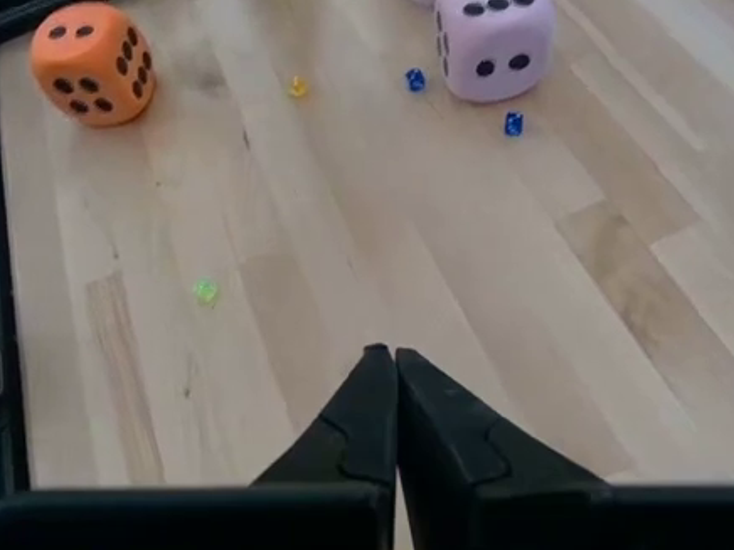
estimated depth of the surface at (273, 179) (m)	0.469
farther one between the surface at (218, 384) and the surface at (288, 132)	surface at (288, 132)
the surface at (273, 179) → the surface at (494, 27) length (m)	0.211
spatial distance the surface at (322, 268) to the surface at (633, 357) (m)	0.226
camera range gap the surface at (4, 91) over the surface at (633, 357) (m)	0.208
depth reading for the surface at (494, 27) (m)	0.413
